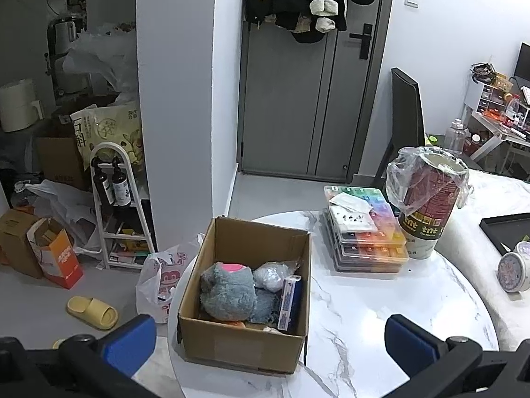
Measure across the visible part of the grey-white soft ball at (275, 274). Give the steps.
Actual size ~ 4.7 cm
Edges: (275, 262), (275, 293)
Apparent size = 293 - 262 = 31 px
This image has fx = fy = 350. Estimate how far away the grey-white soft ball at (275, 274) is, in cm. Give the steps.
Depth = focal length * actual size / apparent size = 350 * 4.7 / 31 = 53.1 cm
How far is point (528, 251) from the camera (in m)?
1.00
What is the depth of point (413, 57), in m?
1.70
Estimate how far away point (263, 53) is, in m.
1.75
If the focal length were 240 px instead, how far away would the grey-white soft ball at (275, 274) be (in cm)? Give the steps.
Depth = focal length * actual size / apparent size = 240 * 4.7 / 31 = 36.4 cm
